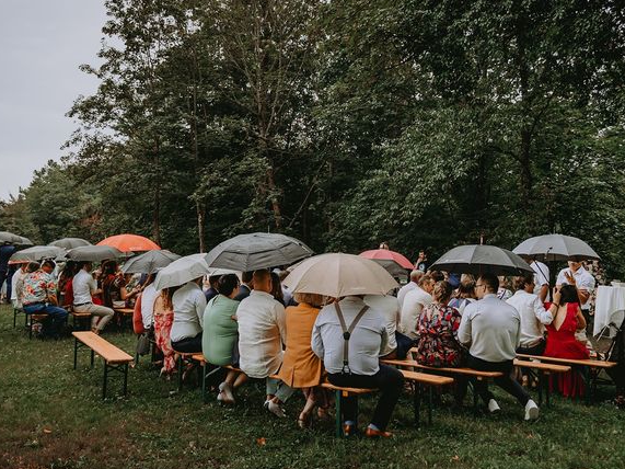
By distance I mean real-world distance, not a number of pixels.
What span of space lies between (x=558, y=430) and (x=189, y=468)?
3.90 metres

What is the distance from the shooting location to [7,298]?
16.9 metres

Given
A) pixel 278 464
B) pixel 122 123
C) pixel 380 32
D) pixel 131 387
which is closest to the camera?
pixel 278 464

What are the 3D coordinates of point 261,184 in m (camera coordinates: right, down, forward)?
(-2.18, -2.11, 20.98)

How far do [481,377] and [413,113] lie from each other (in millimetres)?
15276

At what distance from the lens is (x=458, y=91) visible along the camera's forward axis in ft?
45.1

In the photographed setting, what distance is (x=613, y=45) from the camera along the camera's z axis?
10070 millimetres

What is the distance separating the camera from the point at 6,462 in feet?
14.7

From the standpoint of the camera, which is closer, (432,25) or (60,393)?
(60,393)

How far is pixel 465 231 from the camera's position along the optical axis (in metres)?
19.3

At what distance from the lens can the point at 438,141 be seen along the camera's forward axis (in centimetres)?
1521

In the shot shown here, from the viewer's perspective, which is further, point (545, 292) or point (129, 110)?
point (129, 110)

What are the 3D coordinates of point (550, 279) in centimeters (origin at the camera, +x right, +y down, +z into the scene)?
(616, 118, 1309)

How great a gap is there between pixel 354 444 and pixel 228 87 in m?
21.2

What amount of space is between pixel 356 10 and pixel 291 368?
1252 cm

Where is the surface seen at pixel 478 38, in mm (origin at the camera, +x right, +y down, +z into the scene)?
(3813, -4483, 11455)

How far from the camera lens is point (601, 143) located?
16.8m

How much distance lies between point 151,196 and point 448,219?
14.0 meters

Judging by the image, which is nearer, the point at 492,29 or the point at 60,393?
the point at 60,393

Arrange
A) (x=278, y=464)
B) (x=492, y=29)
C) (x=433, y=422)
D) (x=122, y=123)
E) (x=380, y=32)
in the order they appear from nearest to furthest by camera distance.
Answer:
(x=278, y=464) → (x=433, y=422) → (x=492, y=29) → (x=380, y=32) → (x=122, y=123)

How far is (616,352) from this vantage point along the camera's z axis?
681cm

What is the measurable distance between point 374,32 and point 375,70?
2.21 m

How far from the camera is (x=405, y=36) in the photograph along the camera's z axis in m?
13.0
